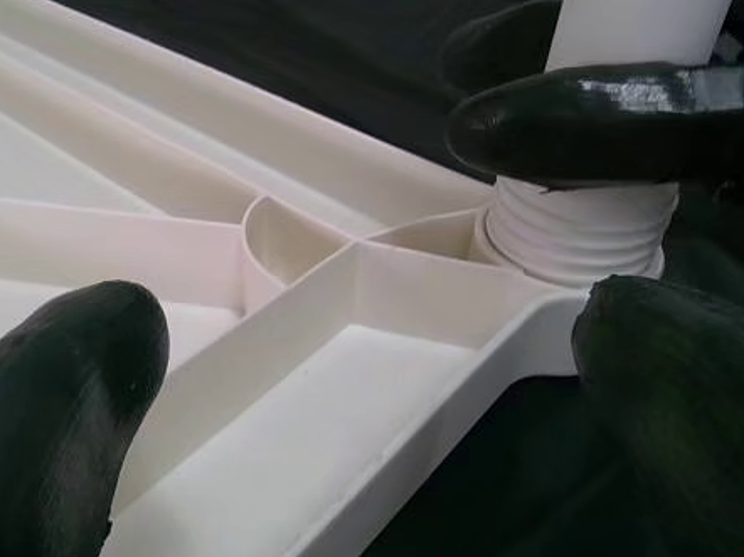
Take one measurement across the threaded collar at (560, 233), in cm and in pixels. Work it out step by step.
True size ≈ 3.8 cm
Edges: (485, 230), (660, 237)
Size in the image = √((660 − 485)² + (237 − 230)²) = 175 px
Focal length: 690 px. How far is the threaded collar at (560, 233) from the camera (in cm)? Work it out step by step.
Depth = focal length × true size ÷ size in the image = 690 × 3.8 ÷ 175 = 15.0 cm
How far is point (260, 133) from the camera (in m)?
0.234
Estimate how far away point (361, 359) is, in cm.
16.7
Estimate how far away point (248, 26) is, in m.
0.401
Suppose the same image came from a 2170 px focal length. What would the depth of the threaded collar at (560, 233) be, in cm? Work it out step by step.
Depth = focal length × true size ÷ size in the image = 2170 × 3.8 ÷ 175 = 47.1 cm
